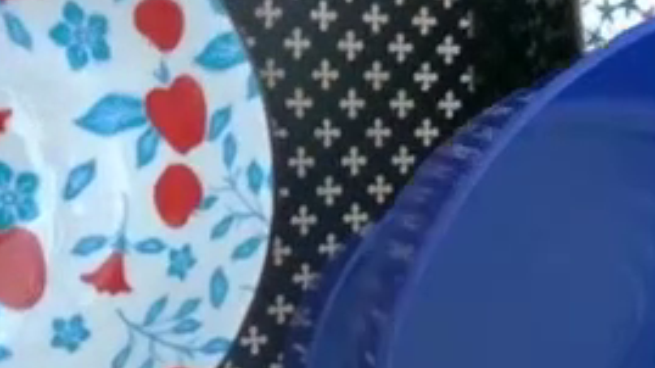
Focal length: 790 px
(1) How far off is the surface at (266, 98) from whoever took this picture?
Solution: 217 millimeters
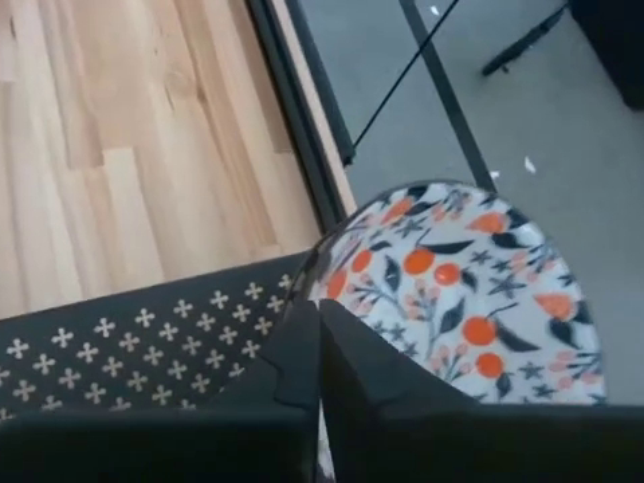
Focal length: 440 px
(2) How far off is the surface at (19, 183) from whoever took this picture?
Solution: 295 millimeters
